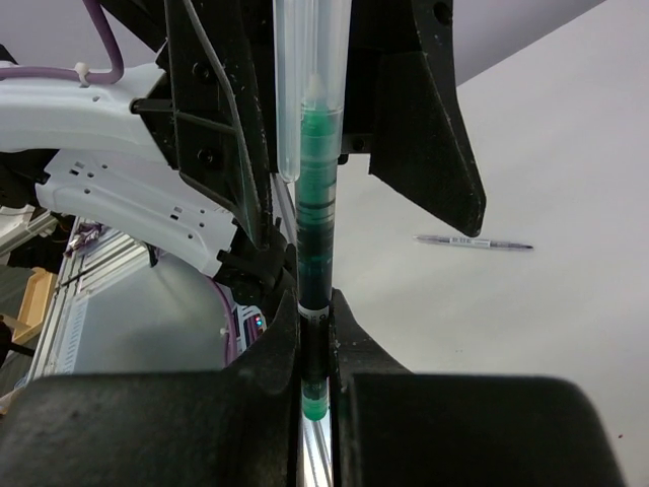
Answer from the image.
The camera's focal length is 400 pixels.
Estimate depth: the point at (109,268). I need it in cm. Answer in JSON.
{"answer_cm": 84.8}
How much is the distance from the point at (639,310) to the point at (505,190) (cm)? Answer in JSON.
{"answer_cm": 20.4}
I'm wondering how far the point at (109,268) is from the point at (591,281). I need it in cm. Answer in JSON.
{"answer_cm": 86.0}
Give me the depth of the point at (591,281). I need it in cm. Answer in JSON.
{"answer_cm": 39.8}
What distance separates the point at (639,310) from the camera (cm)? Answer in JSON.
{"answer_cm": 36.4}
